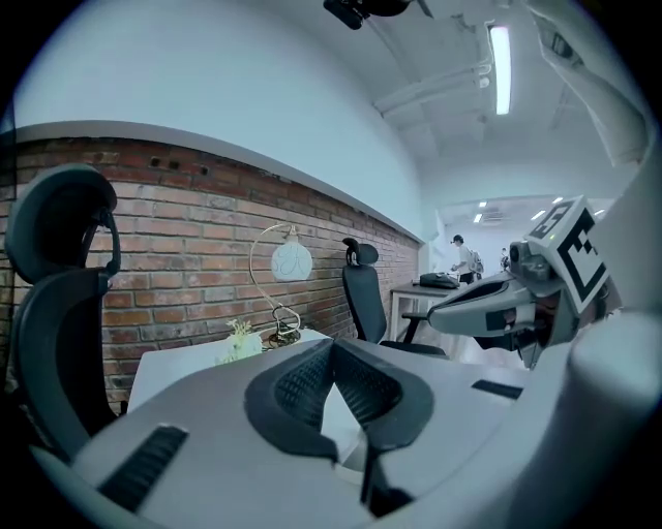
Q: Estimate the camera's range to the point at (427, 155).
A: 260.3 centimetres.
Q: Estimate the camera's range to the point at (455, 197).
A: 254.4 centimetres.
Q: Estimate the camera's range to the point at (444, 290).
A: 148.1 centimetres.
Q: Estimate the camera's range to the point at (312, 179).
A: 69.5 centimetres.
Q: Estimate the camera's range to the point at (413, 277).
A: 247.8 centimetres.
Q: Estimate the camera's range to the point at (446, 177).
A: 257.5 centimetres.
